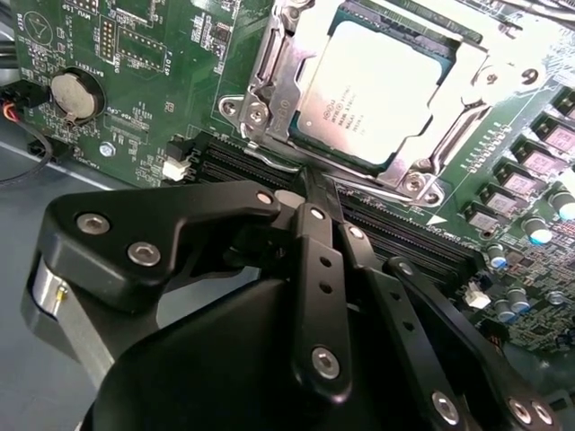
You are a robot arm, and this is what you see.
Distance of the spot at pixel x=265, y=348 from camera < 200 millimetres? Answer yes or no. yes
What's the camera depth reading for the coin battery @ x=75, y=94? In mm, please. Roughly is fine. 154 millimetres
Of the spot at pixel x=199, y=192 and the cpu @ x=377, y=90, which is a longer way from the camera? the cpu @ x=377, y=90
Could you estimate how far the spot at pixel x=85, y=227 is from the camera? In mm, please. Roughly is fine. 72 millimetres
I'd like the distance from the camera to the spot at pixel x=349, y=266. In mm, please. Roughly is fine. 110 millimetres
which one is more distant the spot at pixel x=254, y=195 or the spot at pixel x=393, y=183 the spot at pixel x=393, y=183
